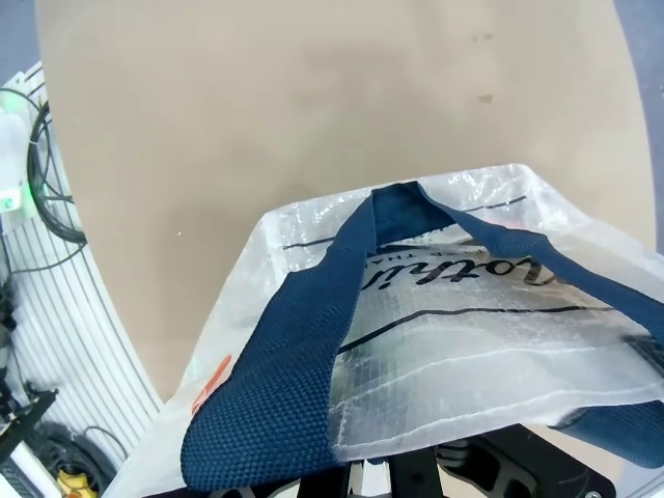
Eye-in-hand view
1. Is the camera closer to point x=156, y=209 than to point x=67, y=419?
Yes
2. Find the depth of point x=80, y=28. In centimetres, please. Use a full sentence.
Seen from the camera, point x=80, y=28 lies at a depth of 25.8 centimetres.
3. depth from camera for point x=89, y=175
In centimetres, please. Use a full sentence.
The distance between the lens and point x=89, y=175 is 30.6 centimetres.
4. If you measured straight from point x=465, y=33 to point x=80, y=28 with a ruler, what would you get? In centimetres, please. Use a full sentence.
In the real scene, point x=465, y=33 and point x=80, y=28 are separated by 36.8 centimetres, point to point.
5. What depth does the camera see point x=465, y=33 at? In centimetres, please. Use a full sentence.
The camera sees point x=465, y=33 at a depth of 27.2 centimetres.
